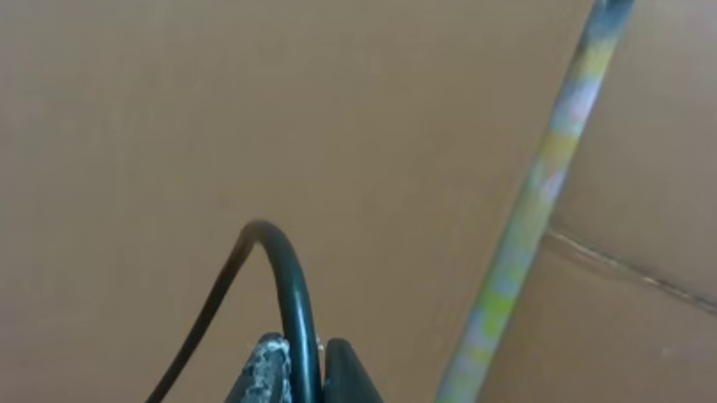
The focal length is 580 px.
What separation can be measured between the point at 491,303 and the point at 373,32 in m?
0.34

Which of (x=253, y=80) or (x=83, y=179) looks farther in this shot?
(x=253, y=80)

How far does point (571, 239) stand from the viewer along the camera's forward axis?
560mm

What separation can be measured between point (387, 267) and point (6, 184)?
0.28 m

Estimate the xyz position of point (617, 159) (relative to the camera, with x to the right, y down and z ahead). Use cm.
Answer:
(23.2, -3.8, 53.0)

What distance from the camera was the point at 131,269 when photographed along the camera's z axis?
330 millimetres

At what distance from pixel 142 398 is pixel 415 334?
243 mm

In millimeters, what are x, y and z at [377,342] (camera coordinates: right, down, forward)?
(14, 117, 493)

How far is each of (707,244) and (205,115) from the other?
40.7cm

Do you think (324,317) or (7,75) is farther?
(324,317)

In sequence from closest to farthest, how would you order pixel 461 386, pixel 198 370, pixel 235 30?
1. pixel 235 30
2. pixel 198 370
3. pixel 461 386

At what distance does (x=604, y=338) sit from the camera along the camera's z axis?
1.764 ft

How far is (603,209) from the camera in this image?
1.767 feet

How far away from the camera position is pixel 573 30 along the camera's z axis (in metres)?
0.48

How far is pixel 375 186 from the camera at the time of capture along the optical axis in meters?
0.42

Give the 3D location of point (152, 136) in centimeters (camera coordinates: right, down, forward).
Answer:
(-11.4, -3.6, 30.8)

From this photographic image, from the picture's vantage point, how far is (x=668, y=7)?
501 millimetres

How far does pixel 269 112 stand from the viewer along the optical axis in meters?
0.35

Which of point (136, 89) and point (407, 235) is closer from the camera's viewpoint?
point (136, 89)

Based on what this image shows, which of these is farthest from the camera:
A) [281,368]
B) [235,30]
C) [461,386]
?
[461,386]

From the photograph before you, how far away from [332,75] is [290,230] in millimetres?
109

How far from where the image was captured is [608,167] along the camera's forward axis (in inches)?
21.06

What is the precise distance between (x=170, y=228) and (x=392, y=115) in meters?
0.17
